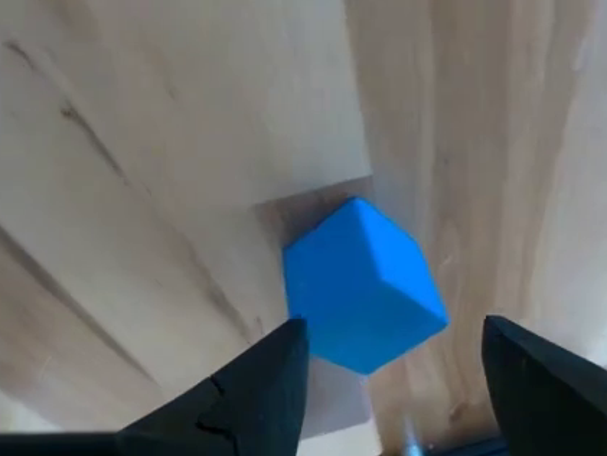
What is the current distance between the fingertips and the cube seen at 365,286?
15 mm from the fingertips.
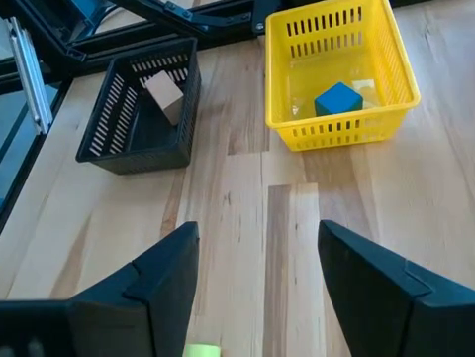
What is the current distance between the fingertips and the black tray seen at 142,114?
335 mm from the fingertips.
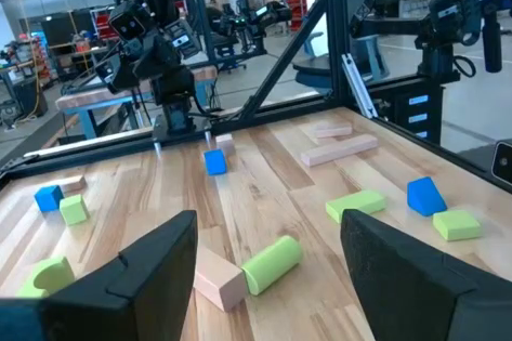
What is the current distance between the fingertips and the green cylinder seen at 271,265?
222 mm from the fingertips.
